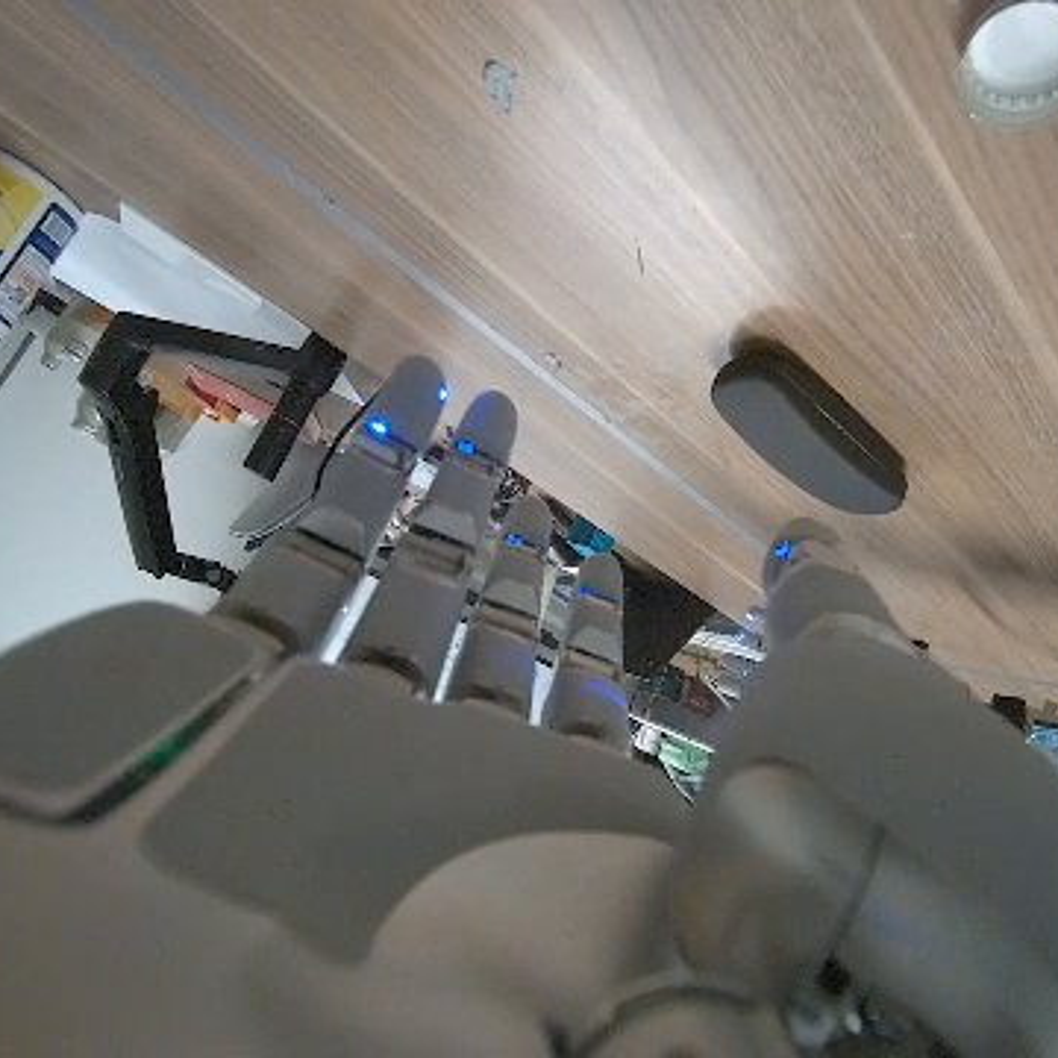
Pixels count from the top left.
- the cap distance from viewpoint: 7.9 inches
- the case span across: 2.4 inches
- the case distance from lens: 16.0 inches
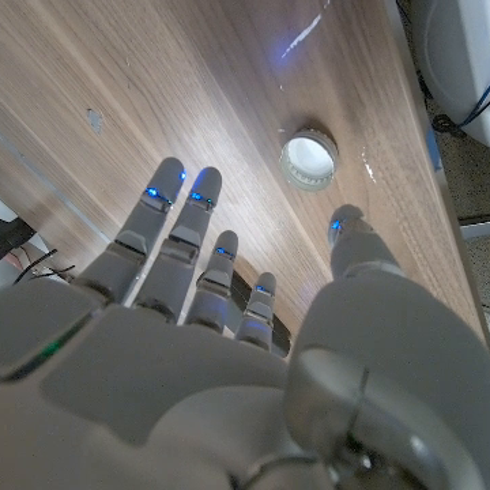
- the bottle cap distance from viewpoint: 7.7 inches
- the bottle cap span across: 1.4 inches
